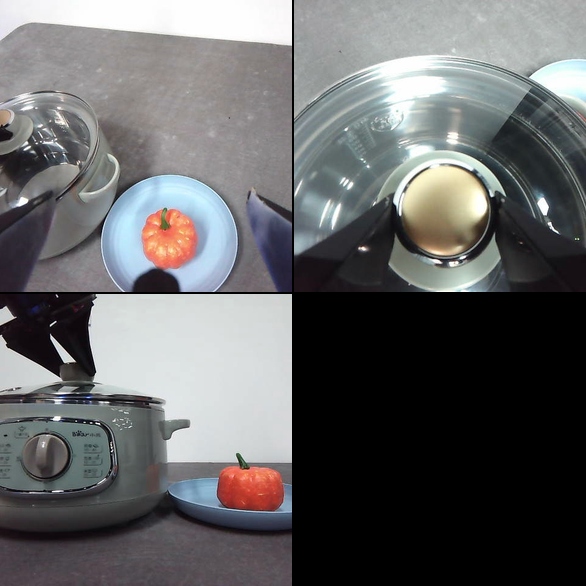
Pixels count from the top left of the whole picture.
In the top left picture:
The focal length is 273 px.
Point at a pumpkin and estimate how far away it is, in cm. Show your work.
Pixel: (168, 238)
Endpoints: (168, 209), (171, 267)
Apparent size = √((171 - 168)² + (267 - 209)²) = 58 px
Actual size ≈ 7.6 cm
Distance from the camera = focal length × actual size / apparent size = 273 × 7.6 / 58 = 35.8 cm
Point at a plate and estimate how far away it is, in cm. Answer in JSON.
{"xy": [214, 213], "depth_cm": 43.2}
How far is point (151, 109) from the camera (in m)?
0.609
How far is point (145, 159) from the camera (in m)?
0.524
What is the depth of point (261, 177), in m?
0.467
